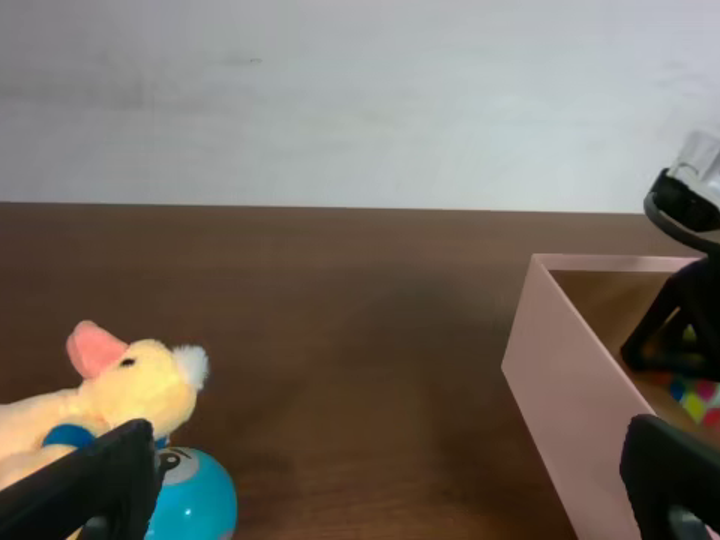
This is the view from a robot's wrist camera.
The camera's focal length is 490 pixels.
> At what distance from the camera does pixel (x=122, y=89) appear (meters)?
0.544
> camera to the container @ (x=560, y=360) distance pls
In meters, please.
0.279
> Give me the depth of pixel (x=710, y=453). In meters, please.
0.071
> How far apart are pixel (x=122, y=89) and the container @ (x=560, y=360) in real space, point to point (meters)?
0.522
